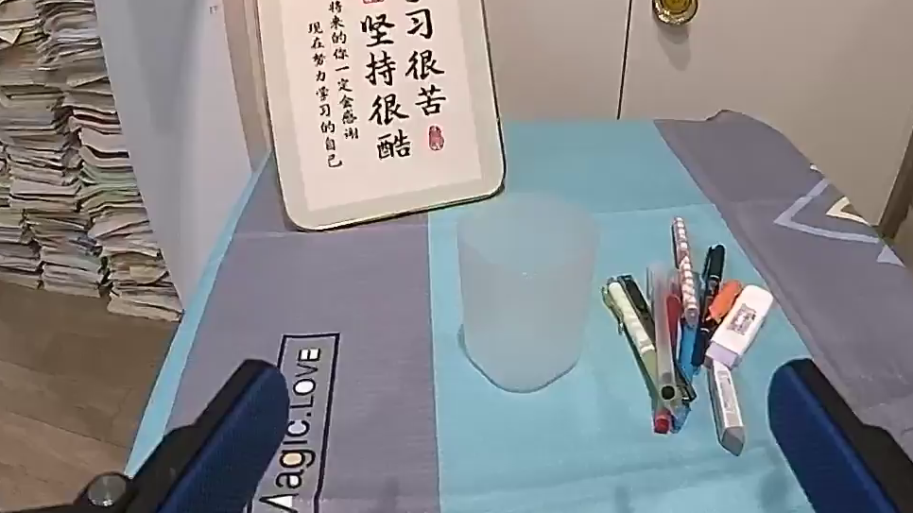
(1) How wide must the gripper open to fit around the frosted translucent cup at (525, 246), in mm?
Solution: About 70 mm.
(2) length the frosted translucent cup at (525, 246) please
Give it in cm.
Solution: About 11.5 cm.
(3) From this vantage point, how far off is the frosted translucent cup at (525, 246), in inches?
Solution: About 13.1 in.
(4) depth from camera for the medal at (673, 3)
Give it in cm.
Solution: About 72.6 cm.
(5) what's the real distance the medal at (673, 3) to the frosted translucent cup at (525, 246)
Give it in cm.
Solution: About 52.2 cm.
